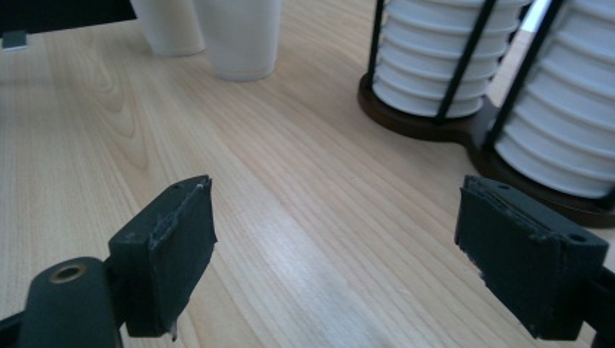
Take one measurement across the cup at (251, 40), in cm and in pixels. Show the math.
Real size ~ 6.2 cm
Edge pixels: (205, 40), (277, 40)
Apparent size = 277 - 205 = 72 px
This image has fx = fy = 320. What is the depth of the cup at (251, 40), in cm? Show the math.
Distance from the camera = focal length * real size / apparent size = 320 * 6.2 / 72 = 27.6 cm
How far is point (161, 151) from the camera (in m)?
0.214
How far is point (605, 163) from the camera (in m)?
0.158
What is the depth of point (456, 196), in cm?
19.0
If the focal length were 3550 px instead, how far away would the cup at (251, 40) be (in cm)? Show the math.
Distance from the camera = focal length * real size / apparent size = 3550 * 6.2 / 72 = 305.7 cm
